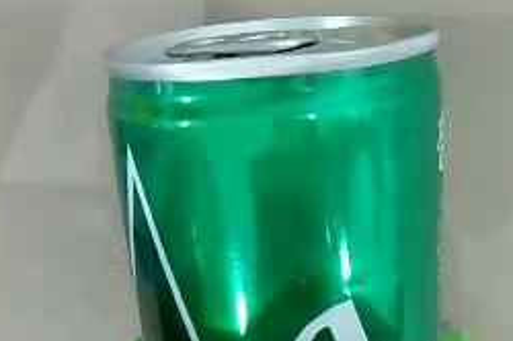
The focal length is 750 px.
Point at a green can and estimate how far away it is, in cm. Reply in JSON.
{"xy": [275, 261], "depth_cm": 9.8}
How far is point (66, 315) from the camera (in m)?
0.163
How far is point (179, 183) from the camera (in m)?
0.097
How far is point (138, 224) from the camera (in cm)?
10.3
